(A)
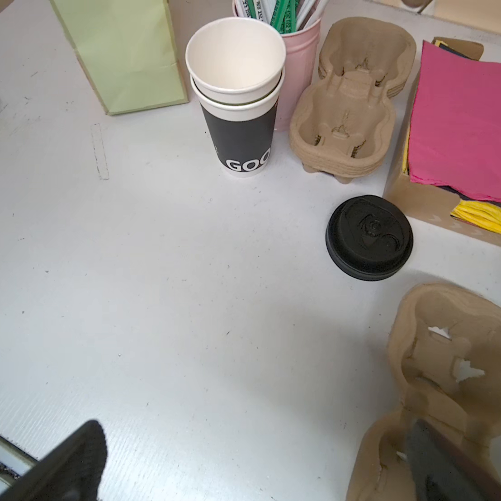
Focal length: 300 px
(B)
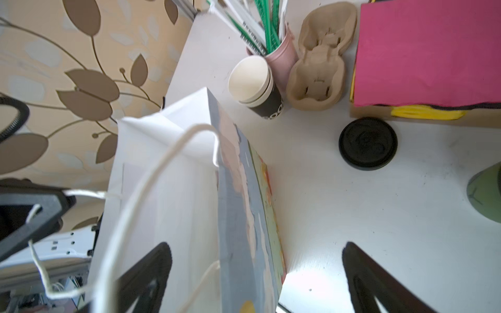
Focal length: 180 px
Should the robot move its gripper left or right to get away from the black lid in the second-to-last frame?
left
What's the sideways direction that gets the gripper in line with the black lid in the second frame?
right
